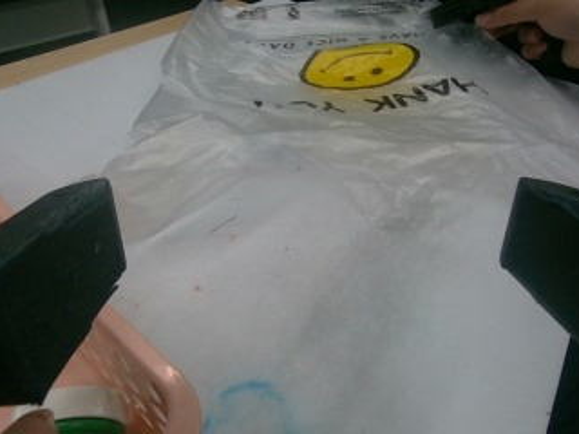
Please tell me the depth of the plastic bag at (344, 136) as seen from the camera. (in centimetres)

34.2 centimetres.

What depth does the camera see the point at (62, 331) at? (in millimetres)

67 millimetres.

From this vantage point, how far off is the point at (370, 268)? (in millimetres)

244 millimetres.

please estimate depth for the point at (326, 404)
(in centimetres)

18.5 centimetres.

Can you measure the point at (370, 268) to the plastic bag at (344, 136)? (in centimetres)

14.2 centimetres.

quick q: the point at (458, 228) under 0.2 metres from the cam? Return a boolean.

False

